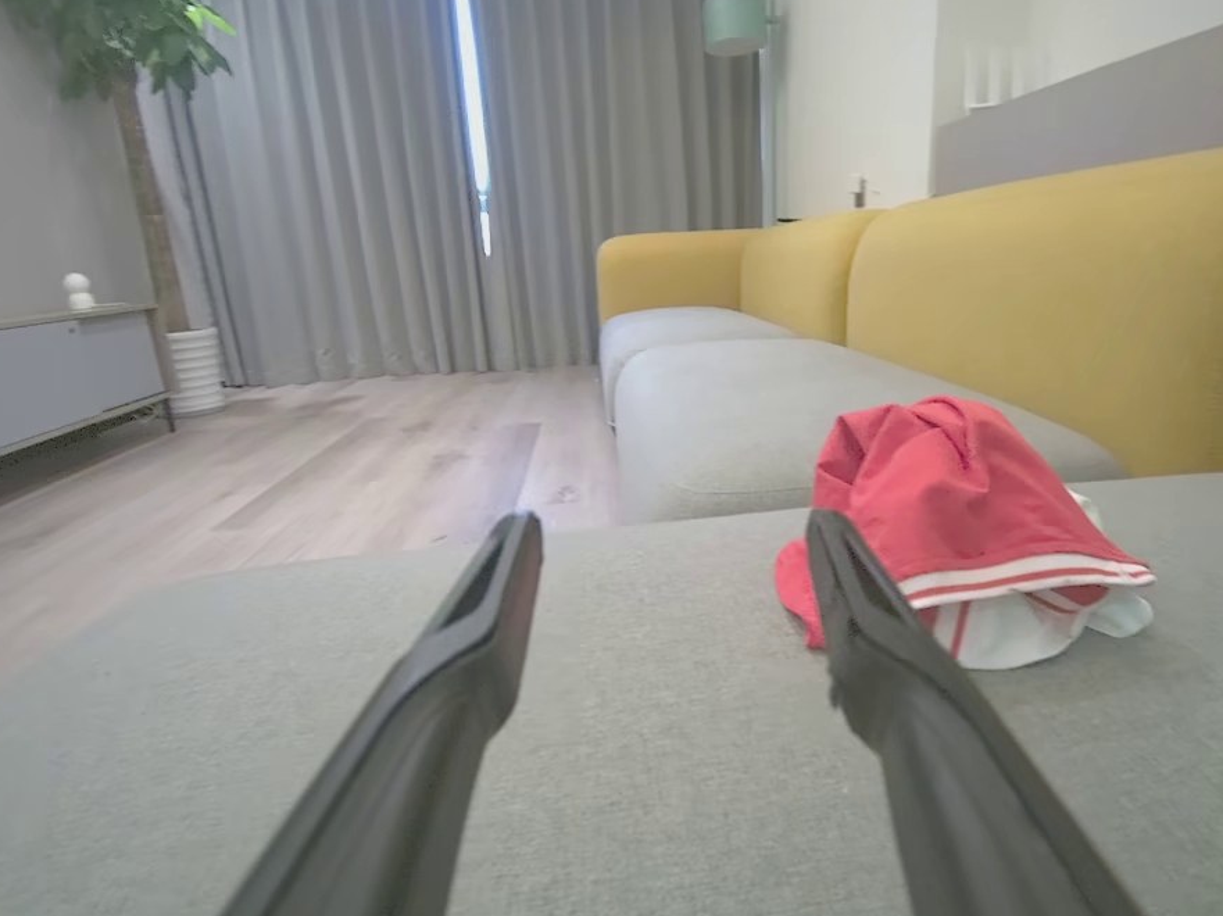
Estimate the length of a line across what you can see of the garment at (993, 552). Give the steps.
Physical span ~ 15.3 cm
Endpoints: (861, 410), (1073, 637)
Span in the image = sqrt((1073 - 861)**2 + (637 - 410)**2) = 311 px
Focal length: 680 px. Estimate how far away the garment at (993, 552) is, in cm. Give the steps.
Depth = focal length * physical span / span in the image = 680 * 15.3 / 311 = 33.5 cm
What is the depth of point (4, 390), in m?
1.851
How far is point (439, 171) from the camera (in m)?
3.496
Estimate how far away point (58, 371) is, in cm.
206.1
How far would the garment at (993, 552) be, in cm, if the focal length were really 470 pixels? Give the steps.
Depth = focal length * physical span / span in the image = 470 * 15.3 / 311 = 23.1 cm
